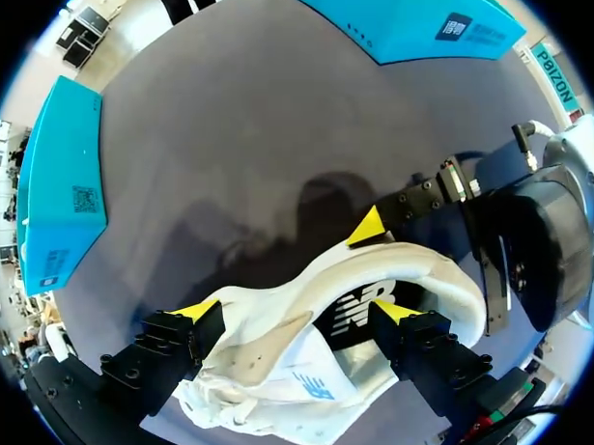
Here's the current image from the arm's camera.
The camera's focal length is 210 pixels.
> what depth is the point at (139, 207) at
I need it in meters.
0.193 m
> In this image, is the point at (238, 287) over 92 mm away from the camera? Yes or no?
yes
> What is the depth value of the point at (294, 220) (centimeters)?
17.9 cm
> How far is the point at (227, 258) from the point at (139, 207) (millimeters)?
136 mm
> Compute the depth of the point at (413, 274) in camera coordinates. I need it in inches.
3.4 in
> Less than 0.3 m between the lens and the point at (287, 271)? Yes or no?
yes
